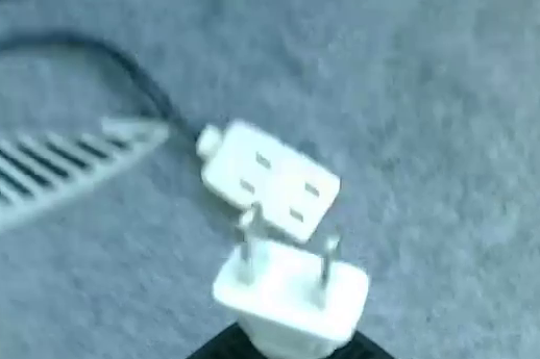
<question>Taking the top-left corner as the origin, which would have the maximum y pixel coordinate, the white two-prong plug or the white rectangular outlet socket? Format: JSON</question>
<answer>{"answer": "the white two-prong plug"}</answer>
<question>If the robot collected items in top-down order as shown in the photo, which of the white two-prong plug or the white rectangular outlet socket would be collected earlier? Format: JSON</question>
<answer>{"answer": "the white rectangular outlet socket"}</answer>
